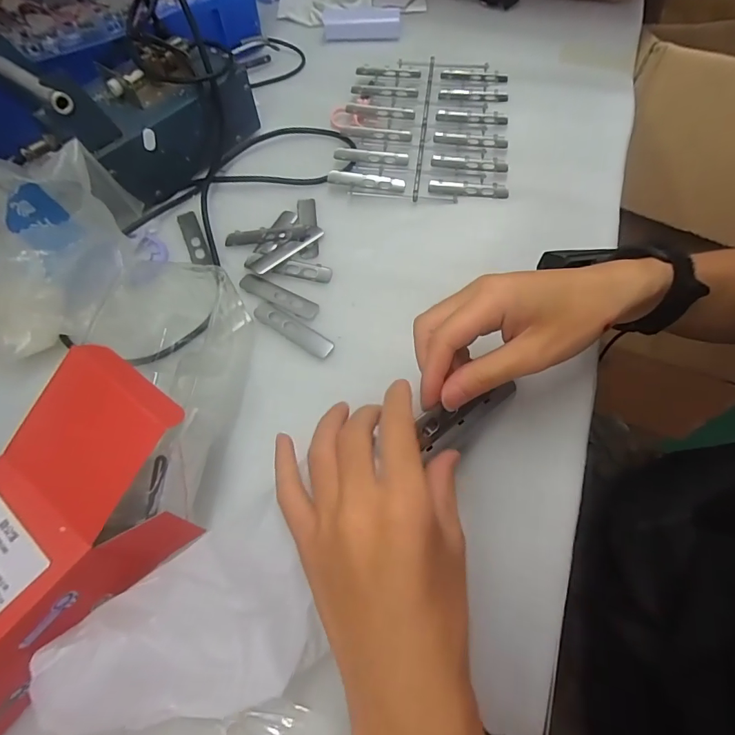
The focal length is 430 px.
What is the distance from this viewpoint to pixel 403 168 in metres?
0.439

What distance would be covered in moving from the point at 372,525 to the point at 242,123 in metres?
0.458

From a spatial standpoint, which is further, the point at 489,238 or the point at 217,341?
the point at 489,238

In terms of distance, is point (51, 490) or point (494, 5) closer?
point (51, 490)

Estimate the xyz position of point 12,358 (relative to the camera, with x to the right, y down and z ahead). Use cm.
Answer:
(-27.7, -0.7, 33.5)

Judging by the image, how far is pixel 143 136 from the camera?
0.390 meters

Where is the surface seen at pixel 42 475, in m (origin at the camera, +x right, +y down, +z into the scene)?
(-0.175, 0.058, 0.231)

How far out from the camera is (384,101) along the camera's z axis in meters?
0.488

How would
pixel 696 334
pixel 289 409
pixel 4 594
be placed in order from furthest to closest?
pixel 696 334, pixel 289 409, pixel 4 594

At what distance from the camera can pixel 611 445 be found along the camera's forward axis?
502 millimetres

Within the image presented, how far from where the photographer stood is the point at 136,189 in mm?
418

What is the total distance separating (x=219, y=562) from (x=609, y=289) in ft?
0.871

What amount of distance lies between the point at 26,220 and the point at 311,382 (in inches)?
10.51

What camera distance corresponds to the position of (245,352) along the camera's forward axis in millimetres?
352

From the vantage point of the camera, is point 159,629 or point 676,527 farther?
point 676,527

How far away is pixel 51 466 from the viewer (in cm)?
23.2

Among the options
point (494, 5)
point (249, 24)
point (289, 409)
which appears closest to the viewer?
point (289, 409)

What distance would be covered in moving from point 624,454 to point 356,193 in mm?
415

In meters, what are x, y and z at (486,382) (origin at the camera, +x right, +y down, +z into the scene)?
(0.070, 0.009, 0.255)

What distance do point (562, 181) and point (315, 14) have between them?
1.430 feet

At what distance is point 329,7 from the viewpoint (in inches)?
22.90

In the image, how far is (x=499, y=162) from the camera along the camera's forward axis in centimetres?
44.1

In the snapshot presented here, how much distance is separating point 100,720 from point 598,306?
0.340 metres
